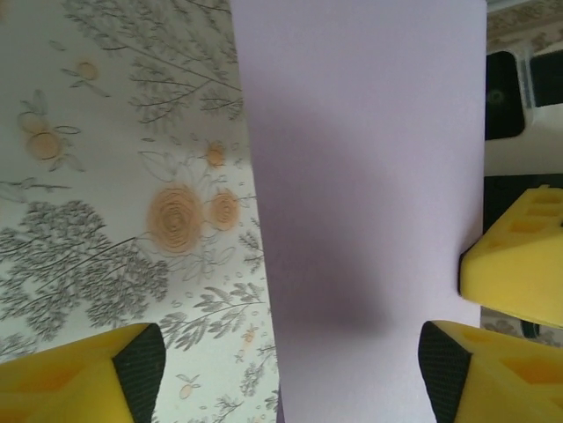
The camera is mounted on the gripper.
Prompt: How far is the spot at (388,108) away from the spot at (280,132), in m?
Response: 0.033

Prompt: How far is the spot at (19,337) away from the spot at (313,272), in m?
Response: 0.126

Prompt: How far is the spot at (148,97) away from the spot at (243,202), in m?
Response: 0.099

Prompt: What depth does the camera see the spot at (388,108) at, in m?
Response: 0.097

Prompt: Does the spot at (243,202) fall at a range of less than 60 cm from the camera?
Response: yes

